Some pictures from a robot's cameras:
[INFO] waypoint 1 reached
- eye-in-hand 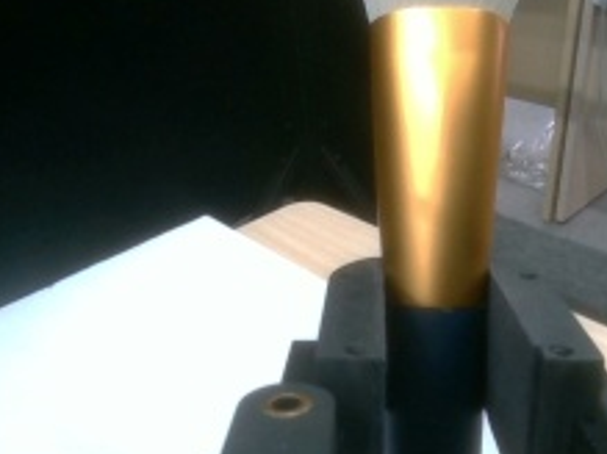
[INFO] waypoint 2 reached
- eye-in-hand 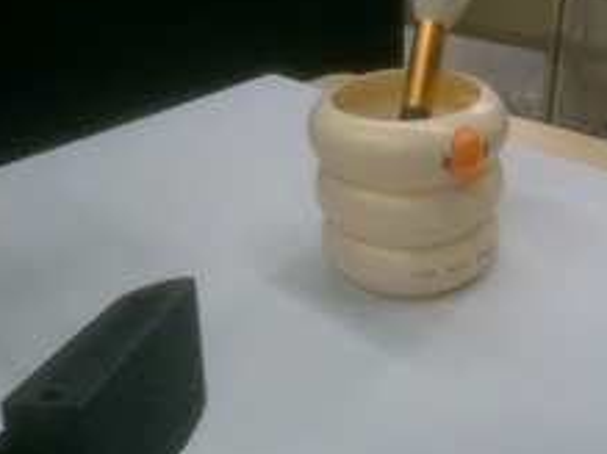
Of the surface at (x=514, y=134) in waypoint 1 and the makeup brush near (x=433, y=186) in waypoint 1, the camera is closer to the makeup brush near (x=433, y=186) in waypoint 1.
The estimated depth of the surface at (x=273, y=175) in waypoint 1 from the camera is 132.9 cm.
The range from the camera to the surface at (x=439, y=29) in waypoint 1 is 8.6 cm.
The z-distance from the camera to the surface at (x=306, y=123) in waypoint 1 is 139.0 cm.
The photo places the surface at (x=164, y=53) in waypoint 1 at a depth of 106.5 cm.
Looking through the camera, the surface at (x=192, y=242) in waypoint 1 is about 44.8 cm away.
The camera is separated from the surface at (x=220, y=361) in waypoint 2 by 30.2 cm.
